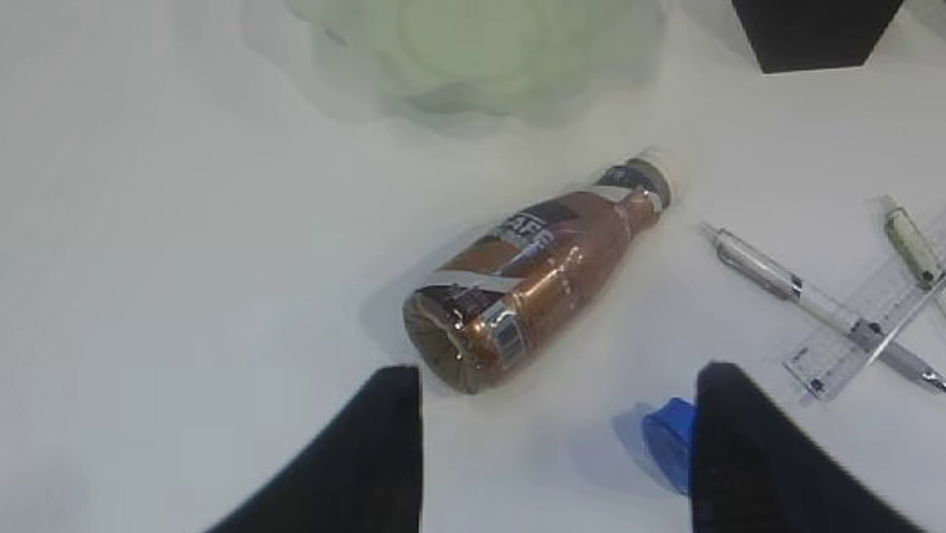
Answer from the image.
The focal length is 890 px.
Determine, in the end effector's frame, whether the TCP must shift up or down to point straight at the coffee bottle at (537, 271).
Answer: To aim directly at the coffee bottle at (537, 271), the end effector must shift, in its own frame, down.
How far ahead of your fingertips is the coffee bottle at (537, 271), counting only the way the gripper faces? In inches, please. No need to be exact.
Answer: About 10 inches along the axis.
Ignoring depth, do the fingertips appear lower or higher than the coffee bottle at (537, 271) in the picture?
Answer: In the picture, the fingertips appear lower than the coffee bottle at (537, 271).
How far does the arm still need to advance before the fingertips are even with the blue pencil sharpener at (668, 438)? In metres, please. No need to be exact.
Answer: 0.23 metres or so.
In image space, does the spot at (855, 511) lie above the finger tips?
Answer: No.
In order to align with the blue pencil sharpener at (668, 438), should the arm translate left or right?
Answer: The blue pencil sharpener at (668, 438)? right.
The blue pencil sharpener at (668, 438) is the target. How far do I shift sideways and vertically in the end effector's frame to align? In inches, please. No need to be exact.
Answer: The gripper should go 2 inches right and 7 inches down.
